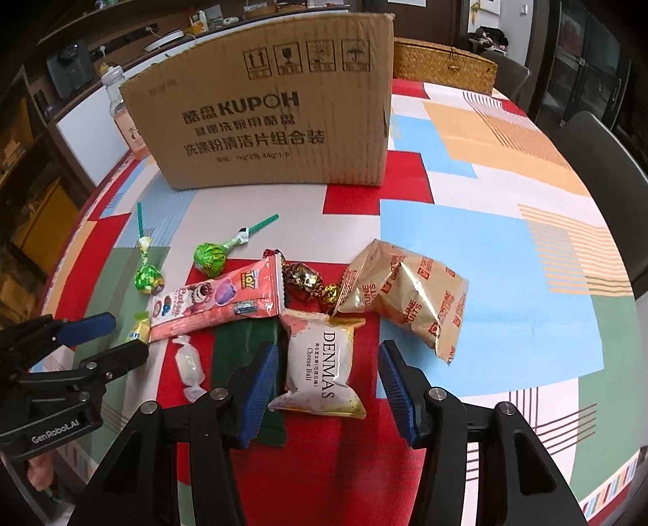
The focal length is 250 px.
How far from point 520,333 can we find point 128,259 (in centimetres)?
35.4

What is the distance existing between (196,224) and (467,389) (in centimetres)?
25.4

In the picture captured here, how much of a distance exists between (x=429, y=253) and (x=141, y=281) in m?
0.224

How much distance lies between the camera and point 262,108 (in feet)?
0.480

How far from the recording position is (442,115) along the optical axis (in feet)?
0.941

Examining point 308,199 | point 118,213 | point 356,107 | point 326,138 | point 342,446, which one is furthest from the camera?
point 118,213

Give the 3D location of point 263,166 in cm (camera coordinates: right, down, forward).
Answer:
(-5.6, -9.9, 20.0)

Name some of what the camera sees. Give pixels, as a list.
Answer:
- wicker basket (441,67)

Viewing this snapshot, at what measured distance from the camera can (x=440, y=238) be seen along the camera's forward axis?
0.179 m

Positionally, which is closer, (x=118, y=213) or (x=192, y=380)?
(x=192, y=380)

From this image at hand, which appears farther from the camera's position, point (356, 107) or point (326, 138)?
point (326, 138)

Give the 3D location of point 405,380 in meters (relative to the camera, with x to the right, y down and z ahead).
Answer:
(0.027, 0.036, 0.080)

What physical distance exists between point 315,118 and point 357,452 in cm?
21.6

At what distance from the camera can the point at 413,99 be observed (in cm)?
31.9

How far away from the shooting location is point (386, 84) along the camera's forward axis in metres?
0.121

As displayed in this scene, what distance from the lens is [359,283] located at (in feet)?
0.440

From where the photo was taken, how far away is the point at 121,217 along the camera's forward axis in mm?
239

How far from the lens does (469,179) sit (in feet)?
0.696
